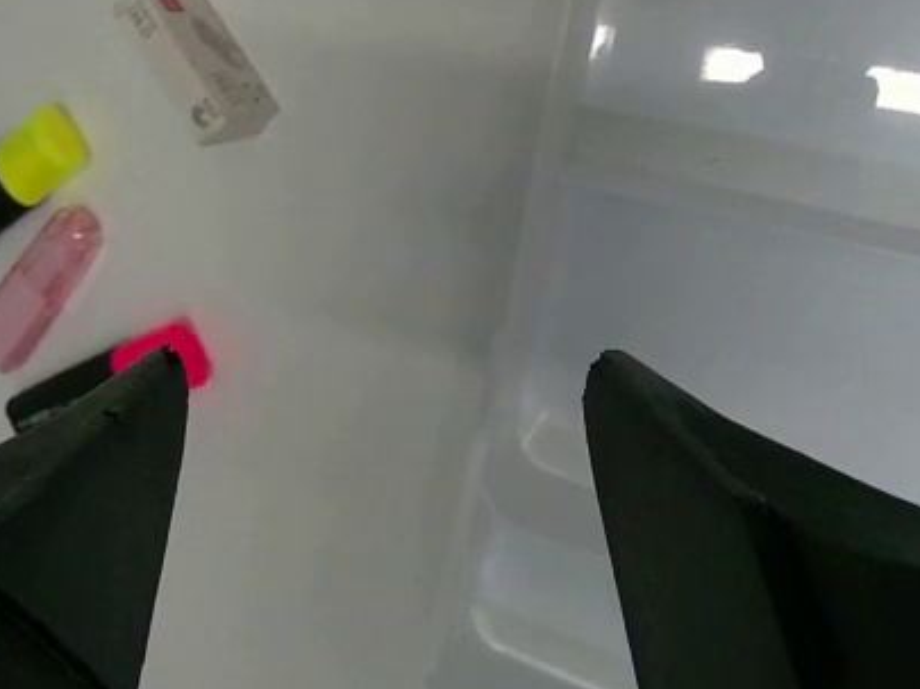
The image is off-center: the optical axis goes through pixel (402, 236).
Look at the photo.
Position of the pink stub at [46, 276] w.r.t. the fingertips, camera axes x right, y down, z forward, in inches.
(-5.4, -0.2, 7.9)
